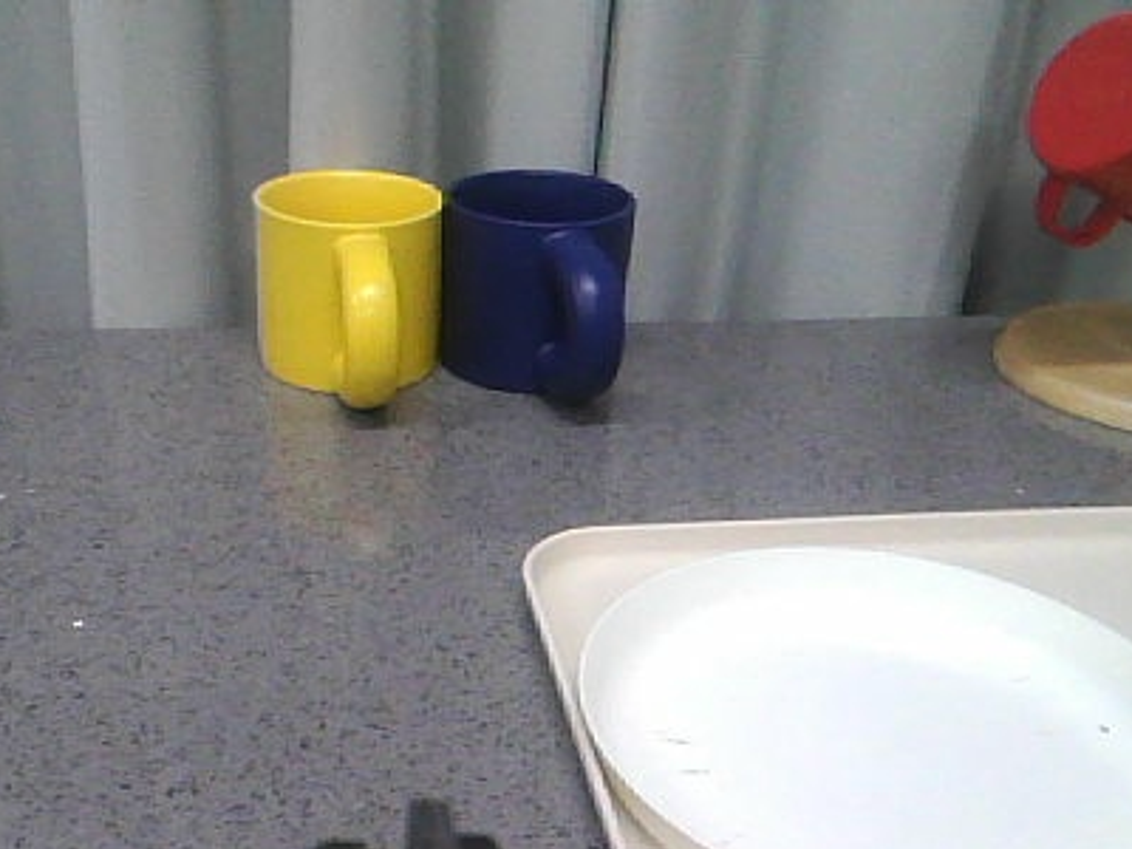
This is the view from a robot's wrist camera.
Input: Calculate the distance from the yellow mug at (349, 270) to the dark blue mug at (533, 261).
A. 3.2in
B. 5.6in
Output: A
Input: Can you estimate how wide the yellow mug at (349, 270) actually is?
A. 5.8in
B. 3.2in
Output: B
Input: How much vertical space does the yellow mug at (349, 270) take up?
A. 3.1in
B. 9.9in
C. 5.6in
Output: A
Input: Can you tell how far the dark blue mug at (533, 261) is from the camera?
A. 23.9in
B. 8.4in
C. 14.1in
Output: A
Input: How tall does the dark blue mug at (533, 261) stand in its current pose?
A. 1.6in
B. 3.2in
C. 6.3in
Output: B
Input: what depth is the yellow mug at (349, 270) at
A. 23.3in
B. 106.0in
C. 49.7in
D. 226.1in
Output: A
